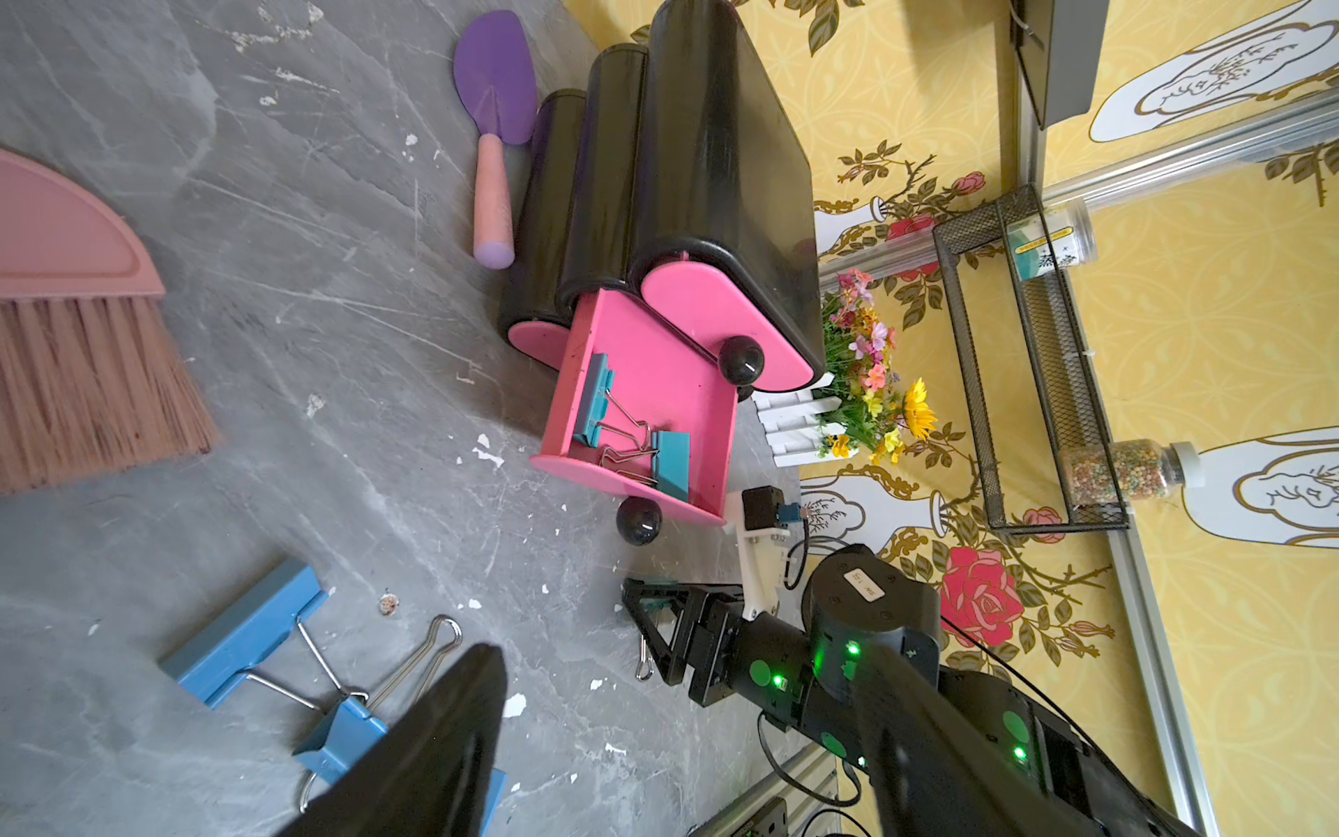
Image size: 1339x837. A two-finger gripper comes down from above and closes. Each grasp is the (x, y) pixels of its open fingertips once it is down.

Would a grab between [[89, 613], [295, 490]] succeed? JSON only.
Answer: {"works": false, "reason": "misses"}

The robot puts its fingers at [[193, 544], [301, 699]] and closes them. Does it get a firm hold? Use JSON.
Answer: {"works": false, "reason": "slips"}

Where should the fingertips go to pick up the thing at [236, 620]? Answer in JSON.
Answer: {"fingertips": [[163, 721], [325, 554]]}

